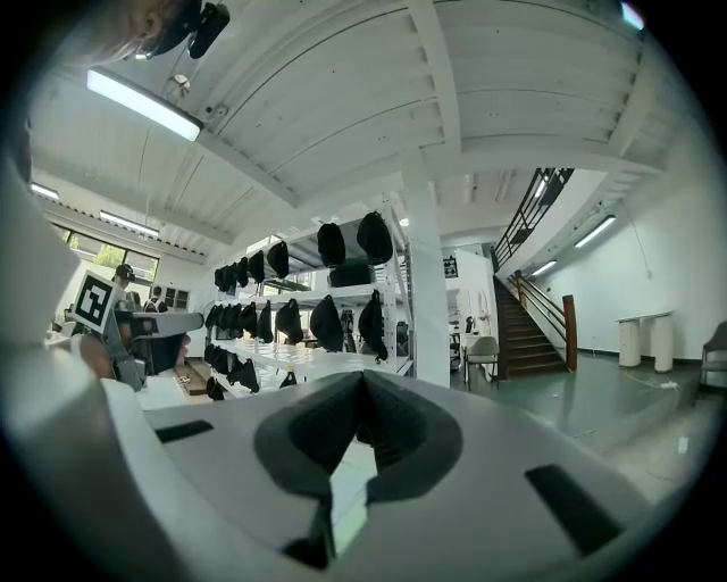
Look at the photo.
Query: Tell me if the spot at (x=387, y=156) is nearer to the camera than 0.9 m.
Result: no
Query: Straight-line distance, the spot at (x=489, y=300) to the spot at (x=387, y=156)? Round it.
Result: around 2.5 m
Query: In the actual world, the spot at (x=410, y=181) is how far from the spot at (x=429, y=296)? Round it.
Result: around 1.0 m
